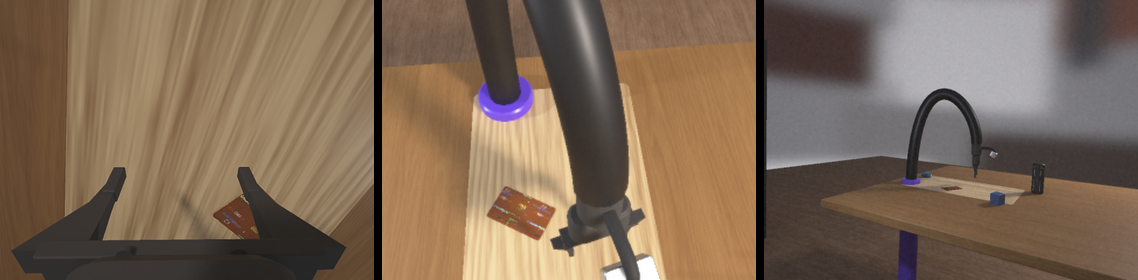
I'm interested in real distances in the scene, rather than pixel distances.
direct distance pixel <75, 183>–pixel <255, 52>:
178 mm
straight-line distance pixel <54, 123> to pixel <343, 209>:
267 mm
pixel <54, 123> vs pixel <255, 52> nearer:
pixel <255, 52>
